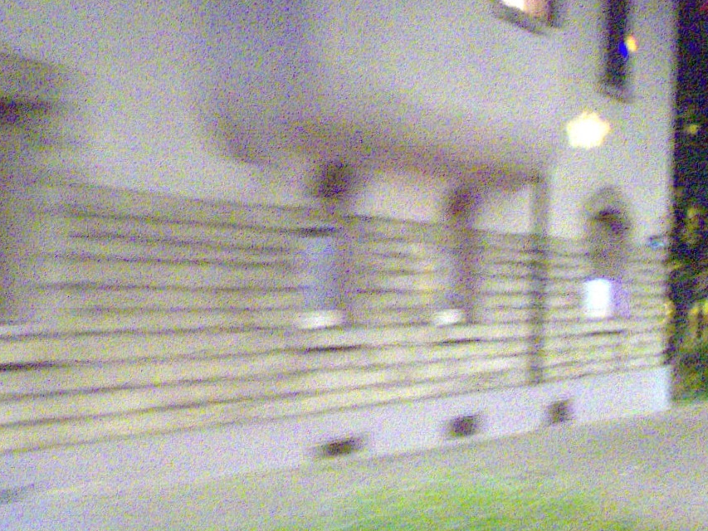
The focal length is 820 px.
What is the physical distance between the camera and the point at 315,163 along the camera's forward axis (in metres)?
8.26

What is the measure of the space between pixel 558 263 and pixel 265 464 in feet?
20.9

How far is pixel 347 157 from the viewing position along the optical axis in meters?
8.95

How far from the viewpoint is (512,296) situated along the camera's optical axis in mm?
11527

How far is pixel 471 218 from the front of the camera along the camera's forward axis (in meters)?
11.1

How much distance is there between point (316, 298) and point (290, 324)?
78cm

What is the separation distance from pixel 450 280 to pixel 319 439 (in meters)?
3.61

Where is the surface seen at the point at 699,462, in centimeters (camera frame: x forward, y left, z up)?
(985, -369, -210)

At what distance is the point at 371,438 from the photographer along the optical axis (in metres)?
8.96

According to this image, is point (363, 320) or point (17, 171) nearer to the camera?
point (17, 171)

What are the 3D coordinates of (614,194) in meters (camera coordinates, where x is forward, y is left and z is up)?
(13.94, -3.90, 1.01)

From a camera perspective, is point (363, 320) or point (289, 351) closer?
point (289, 351)

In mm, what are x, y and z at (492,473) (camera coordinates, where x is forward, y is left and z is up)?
(8269, -1306, -1937)

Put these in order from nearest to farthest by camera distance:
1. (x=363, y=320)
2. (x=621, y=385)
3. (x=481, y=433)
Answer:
(x=363, y=320) < (x=481, y=433) < (x=621, y=385)

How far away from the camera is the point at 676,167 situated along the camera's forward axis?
1678cm

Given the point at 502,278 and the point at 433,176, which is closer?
the point at 433,176

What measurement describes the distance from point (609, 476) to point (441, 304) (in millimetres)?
2610

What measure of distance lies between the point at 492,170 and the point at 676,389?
9631 millimetres

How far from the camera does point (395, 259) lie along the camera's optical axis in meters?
9.46

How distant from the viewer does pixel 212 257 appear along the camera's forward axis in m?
7.29

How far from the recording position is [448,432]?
33.2 feet

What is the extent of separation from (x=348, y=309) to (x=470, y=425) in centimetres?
269

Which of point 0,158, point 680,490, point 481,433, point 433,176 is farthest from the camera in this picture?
point 481,433
